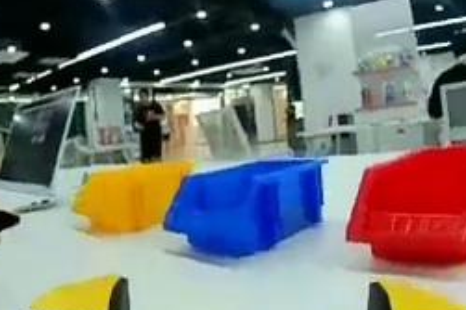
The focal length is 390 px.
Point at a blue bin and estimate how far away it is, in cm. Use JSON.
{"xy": [266, 208], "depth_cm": 37.4}
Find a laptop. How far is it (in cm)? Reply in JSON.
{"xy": [39, 132], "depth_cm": 81.9}
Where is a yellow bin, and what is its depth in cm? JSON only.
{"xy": [125, 199], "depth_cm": 49.2}
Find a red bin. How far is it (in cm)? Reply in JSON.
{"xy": [431, 203], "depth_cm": 38.7}
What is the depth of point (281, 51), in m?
5.124
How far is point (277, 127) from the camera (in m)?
4.976
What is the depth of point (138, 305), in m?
0.265
